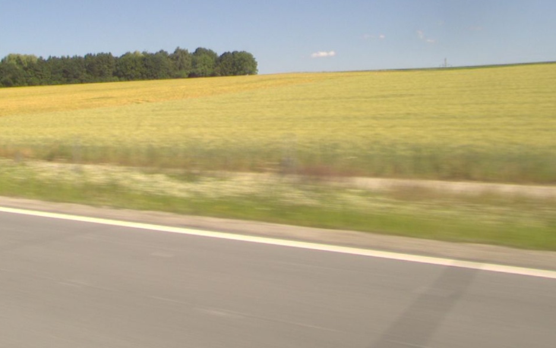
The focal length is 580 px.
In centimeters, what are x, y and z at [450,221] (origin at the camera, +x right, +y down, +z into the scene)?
(263, 69, 961)

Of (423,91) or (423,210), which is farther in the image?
(423,91)

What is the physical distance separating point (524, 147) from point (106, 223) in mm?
17842

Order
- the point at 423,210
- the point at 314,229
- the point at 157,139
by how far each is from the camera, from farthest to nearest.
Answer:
1. the point at 157,139
2. the point at 423,210
3. the point at 314,229

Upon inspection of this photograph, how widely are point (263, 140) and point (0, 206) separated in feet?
56.1

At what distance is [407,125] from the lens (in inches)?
1298

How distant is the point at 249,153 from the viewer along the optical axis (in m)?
26.4

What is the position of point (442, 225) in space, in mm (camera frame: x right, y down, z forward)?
(2505, 744, 9615)

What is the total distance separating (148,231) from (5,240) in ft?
6.32

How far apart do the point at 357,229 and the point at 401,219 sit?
0.79 metres

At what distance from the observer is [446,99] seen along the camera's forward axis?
187ft

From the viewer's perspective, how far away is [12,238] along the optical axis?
7568mm

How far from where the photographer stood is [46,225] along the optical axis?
8.56m

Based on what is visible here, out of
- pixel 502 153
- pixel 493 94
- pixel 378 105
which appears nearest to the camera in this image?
pixel 502 153

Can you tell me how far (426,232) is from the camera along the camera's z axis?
31.2ft

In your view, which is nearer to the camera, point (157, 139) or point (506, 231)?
point (506, 231)

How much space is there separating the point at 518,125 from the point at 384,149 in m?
10.6

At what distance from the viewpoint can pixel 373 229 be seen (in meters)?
9.33

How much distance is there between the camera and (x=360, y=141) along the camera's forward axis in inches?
1003

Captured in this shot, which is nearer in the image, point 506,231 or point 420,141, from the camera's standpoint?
point 506,231

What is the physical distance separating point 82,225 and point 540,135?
21300mm

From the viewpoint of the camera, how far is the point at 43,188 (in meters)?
13.4

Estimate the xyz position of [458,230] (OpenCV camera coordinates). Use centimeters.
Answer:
(274, 81, 960)
